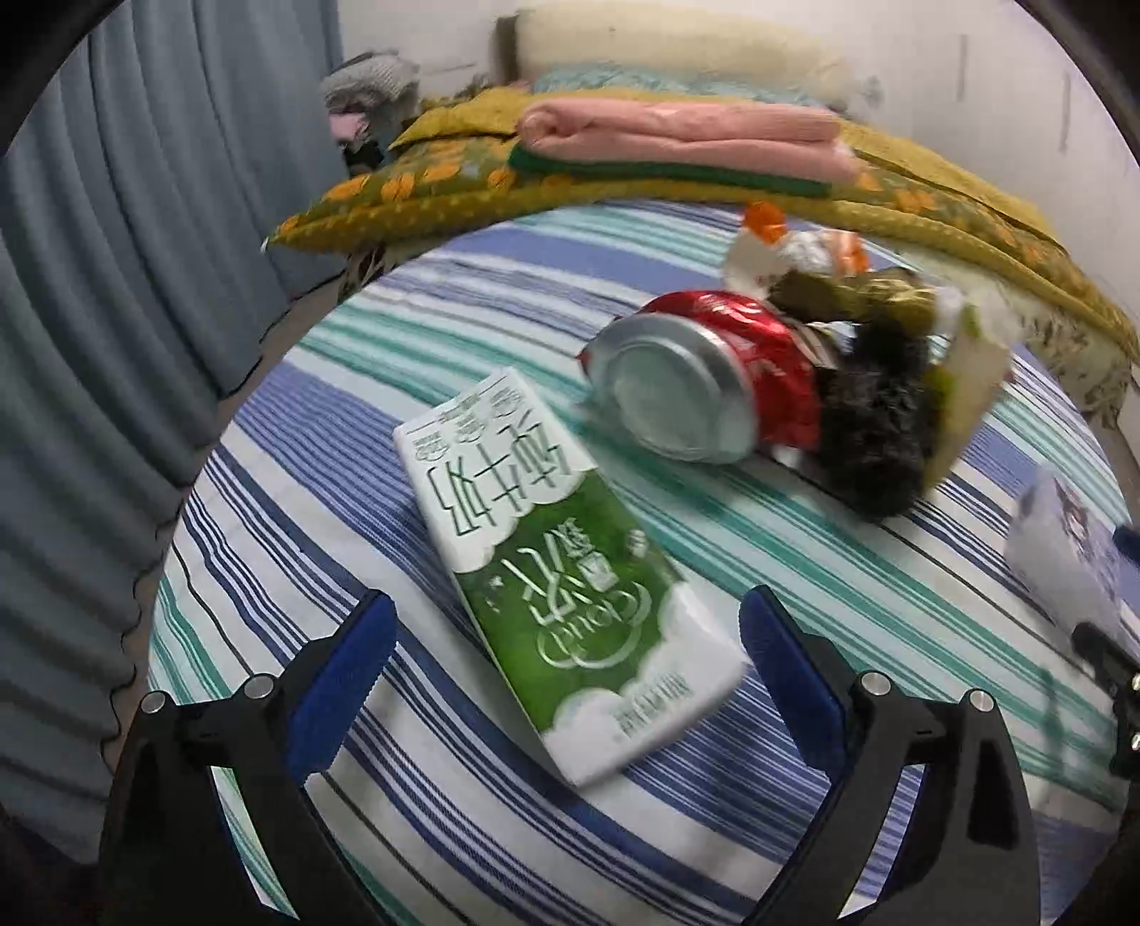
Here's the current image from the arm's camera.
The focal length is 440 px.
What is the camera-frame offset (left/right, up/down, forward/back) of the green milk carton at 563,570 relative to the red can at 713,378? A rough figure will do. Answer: Left by 2 in, down by 2 in, back by 1 in.
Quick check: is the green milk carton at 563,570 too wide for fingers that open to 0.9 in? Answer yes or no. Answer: Yes.
